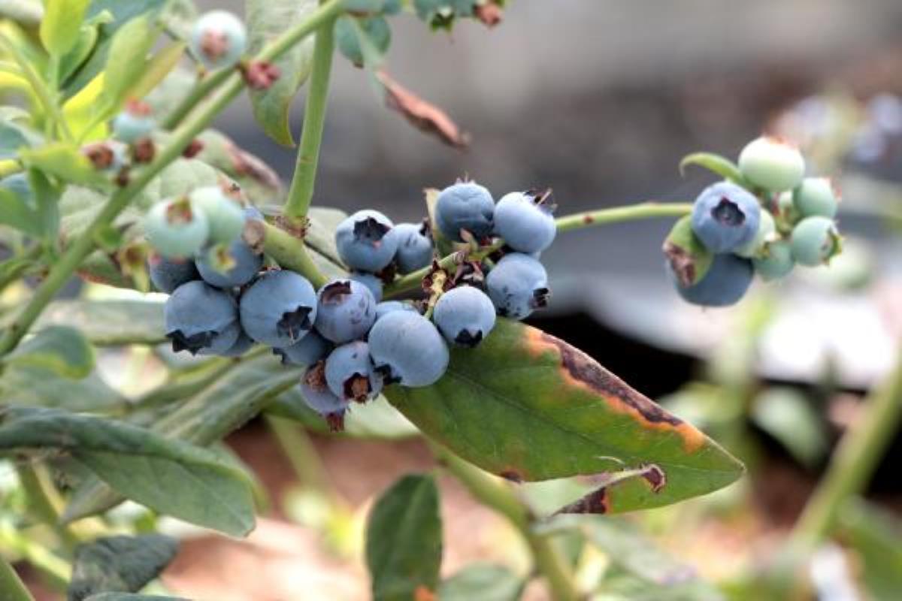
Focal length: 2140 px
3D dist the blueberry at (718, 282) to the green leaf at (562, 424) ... 5 cm.
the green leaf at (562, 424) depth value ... 36 cm.
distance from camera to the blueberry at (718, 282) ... 40 cm.
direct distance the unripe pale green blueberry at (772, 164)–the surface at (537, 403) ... 7 cm.
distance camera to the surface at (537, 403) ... 36 cm.
